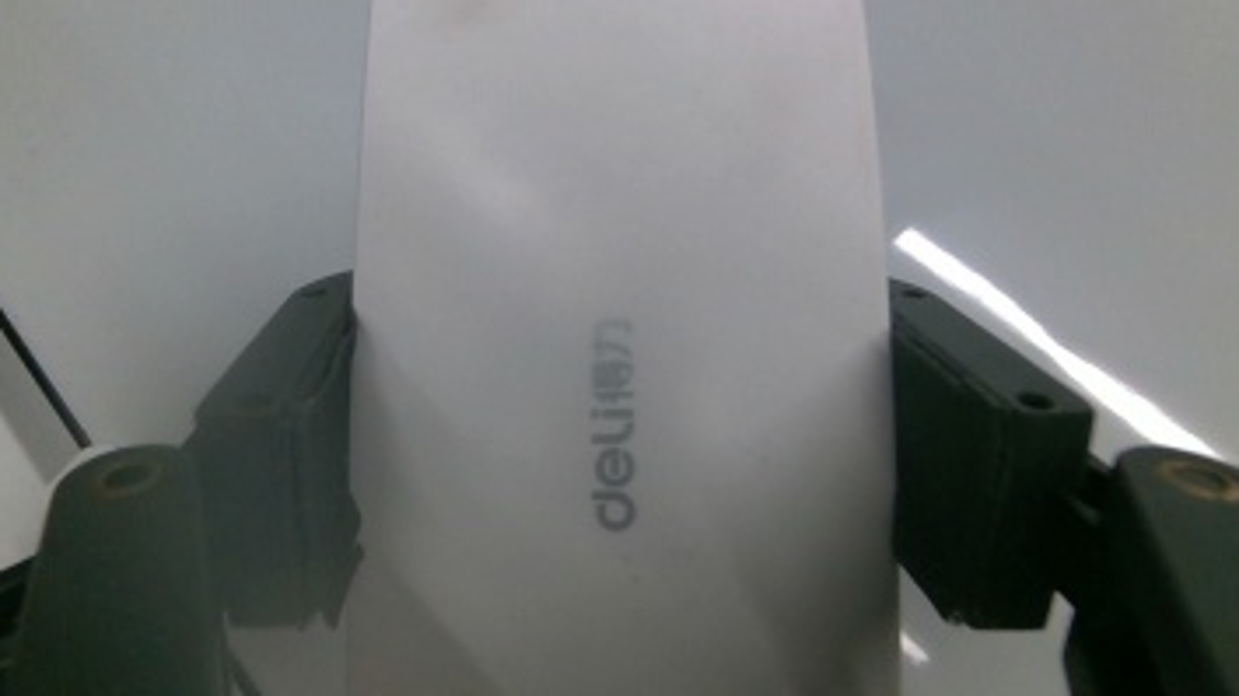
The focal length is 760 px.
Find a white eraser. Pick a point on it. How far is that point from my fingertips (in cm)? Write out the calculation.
Where the fingertips would meet: at (594, 320), depth ≈ 11.2 cm
White eraser: at (621, 410), depth ≈ 7.9 cm
Forward = object depth - fingertip depth = 7.9 - 11.2 = -3.3 cm
Right of the fingertips ≈ 0.0 cm
Down from the fingertips ≈ 0.8 cm
Straight-line distance = sqrt(forward^2 + right^2 + down^2) = sqrt((-3.3)^2 + 0.0^2 + 0.8^2) = 3.4 cm
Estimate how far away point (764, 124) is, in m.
0.084
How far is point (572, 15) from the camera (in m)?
0.088
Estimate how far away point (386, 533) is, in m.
0.080
